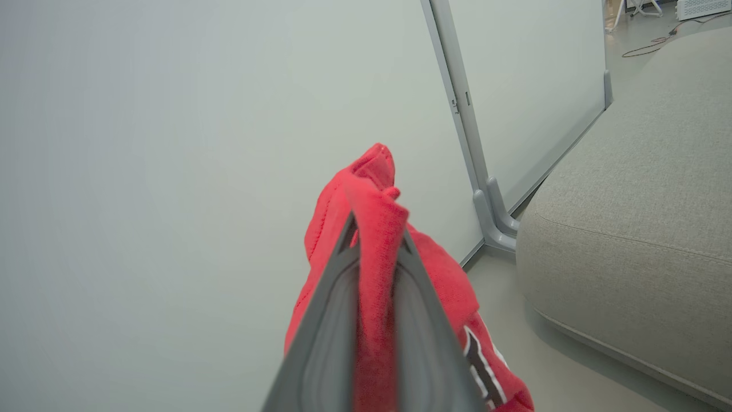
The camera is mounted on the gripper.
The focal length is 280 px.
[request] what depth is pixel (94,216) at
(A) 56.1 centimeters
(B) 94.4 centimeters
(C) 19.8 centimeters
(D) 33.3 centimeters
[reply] D
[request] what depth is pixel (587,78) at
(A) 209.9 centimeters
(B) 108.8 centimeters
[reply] B
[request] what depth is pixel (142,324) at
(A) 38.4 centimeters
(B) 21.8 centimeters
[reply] A
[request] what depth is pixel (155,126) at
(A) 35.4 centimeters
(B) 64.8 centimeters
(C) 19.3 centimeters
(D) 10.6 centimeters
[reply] A
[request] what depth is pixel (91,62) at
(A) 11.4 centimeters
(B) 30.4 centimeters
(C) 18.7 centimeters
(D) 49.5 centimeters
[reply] B
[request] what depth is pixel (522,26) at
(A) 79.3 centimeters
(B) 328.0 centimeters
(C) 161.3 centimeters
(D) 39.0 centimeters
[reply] A
